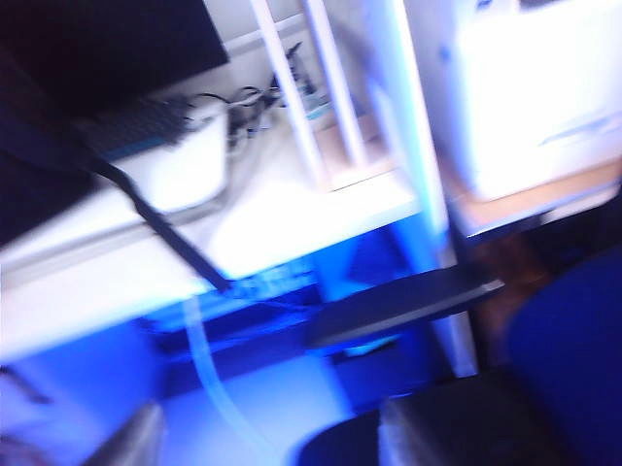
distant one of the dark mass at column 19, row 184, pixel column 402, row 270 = pixel column 402, row 270
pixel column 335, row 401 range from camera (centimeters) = 125.4
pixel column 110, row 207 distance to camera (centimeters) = 74.7
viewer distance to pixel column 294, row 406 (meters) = 1.287
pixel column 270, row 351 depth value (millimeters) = 1482
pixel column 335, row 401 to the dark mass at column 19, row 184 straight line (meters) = 0.942
